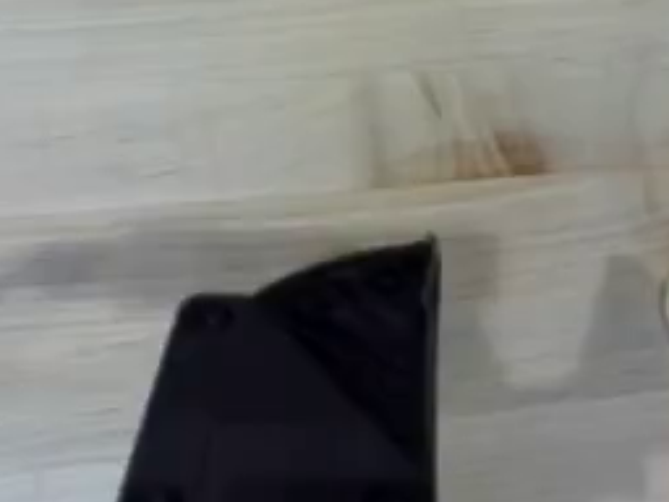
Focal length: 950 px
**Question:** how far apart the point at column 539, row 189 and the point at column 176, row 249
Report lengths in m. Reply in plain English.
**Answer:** From the point at column 539, row 189 to the point at column 176, row 249 it is 0.145 meters.

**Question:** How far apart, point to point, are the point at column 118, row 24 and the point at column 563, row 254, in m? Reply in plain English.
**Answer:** The vector from the point at column 118, row 24 to the point at column 563, row 254 has a length of 0.196 meters.

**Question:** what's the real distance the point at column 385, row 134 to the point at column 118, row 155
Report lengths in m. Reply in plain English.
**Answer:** distance from the point at column 385, row 134 to the point at column 118, row 155 is roughly 0.102 meters

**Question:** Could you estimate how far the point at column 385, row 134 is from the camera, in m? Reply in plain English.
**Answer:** Relative to the camera, the point at column 385, row 134 sits at a depth of 0.377 meters.

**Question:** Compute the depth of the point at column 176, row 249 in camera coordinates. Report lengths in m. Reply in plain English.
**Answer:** The depth of the point at column 176, row 249 is 0.367 meters.

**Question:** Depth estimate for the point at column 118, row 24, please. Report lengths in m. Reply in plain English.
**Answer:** Seen from the camera, the point at column 118, row 24 lies at a depth of 0.372 meters.

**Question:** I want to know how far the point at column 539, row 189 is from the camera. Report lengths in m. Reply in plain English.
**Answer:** The point at column 539, row 189 lies at roughly 0.380 meters from the camera.

